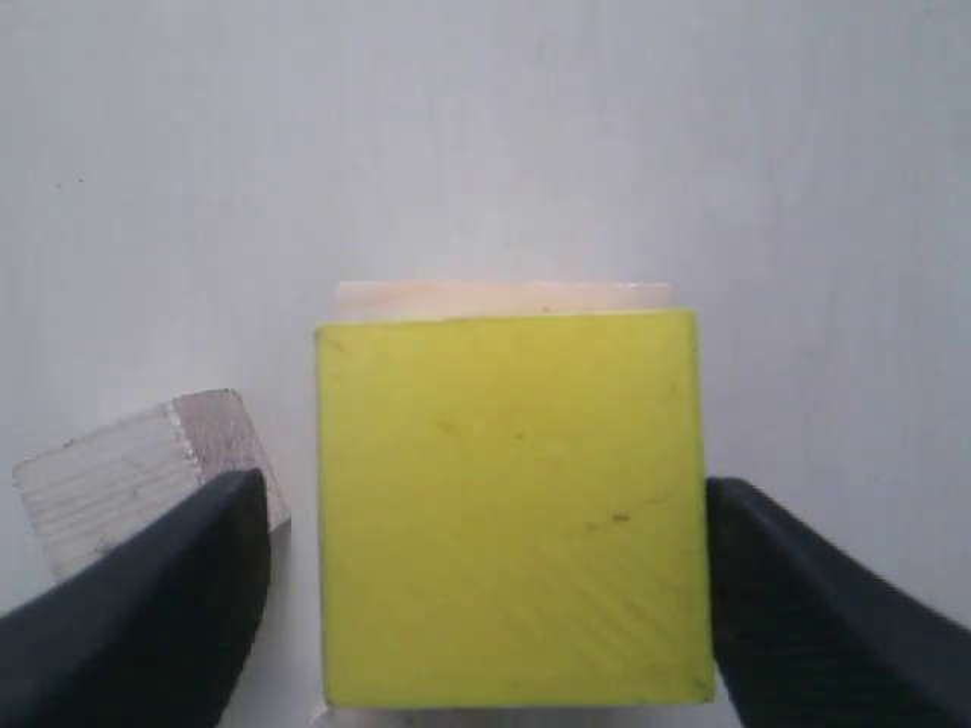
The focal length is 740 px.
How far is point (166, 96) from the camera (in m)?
0.259
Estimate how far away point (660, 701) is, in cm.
11.0
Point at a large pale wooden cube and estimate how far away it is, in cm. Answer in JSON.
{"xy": [501, 296], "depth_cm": 17.7}
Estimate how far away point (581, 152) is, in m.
0.253
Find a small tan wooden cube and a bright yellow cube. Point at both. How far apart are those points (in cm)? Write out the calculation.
Small tan wooden cube: pixel (128, 478), depth ≈ 20.7 cm
Bright yellow cube: pixel (513, 510), depth ≈ 11.2 cm
Gap in the image plane ≈ 10.3 cm
Depth gap = 20.7 − 11.2 = 9.5 cm
Straight-line distance = √(gap in the image plane² + depth gap²) = √(10.3² + 9.5²) = 14.0 cm
